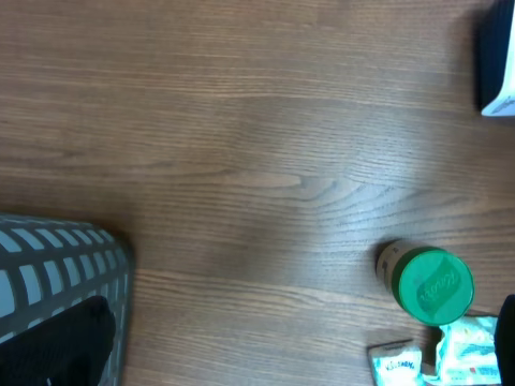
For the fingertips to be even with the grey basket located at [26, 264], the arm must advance 92 millimeters.
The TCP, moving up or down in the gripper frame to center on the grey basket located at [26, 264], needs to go 54 millimeters down.
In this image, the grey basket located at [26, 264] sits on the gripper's left.
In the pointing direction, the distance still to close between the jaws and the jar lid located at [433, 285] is 162 millimeters.
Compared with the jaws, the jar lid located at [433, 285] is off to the right.
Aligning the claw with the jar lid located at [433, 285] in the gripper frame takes 129 millimeters right and 129 millimeters down.
